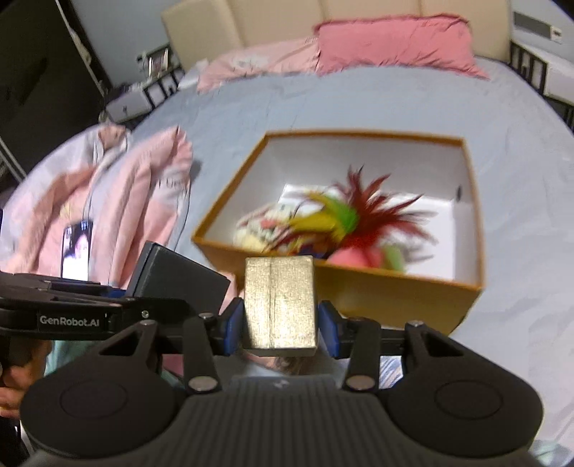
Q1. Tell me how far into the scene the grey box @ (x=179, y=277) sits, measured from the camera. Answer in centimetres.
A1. 19.4 centimetres

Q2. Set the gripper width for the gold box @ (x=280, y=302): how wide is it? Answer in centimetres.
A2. 3.7 centimetres

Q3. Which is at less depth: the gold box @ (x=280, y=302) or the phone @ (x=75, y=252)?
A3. the gold box

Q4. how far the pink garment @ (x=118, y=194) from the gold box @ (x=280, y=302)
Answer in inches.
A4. 16.8 inches

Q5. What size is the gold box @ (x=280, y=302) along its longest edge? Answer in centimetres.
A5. 5.3 centimetres

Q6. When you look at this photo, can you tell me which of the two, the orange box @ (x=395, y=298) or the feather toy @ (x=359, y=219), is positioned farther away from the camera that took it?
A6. the feather toy

